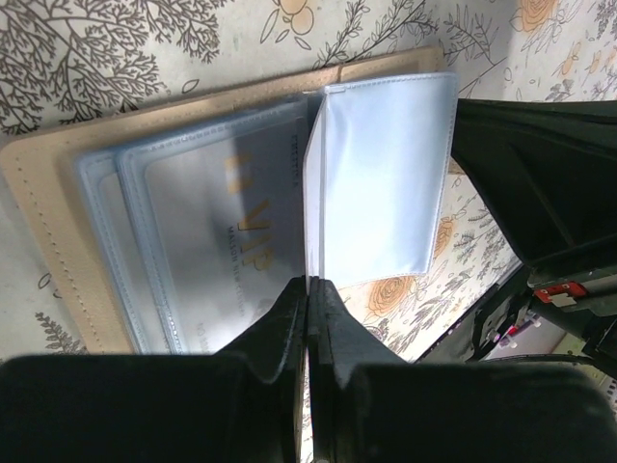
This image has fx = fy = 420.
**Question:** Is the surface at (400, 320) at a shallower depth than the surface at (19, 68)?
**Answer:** no

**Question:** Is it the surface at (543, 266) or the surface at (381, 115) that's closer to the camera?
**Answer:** surface at (381, 115)

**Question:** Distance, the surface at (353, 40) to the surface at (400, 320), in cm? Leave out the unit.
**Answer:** 18.2

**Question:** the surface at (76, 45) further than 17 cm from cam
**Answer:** no

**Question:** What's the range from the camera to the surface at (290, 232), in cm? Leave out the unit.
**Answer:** 15.8

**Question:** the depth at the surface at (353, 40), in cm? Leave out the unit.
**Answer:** 14.3

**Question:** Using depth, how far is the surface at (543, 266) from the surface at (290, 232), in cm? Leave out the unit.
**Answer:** 11.0

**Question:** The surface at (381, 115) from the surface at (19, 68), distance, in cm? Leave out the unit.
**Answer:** 10.9

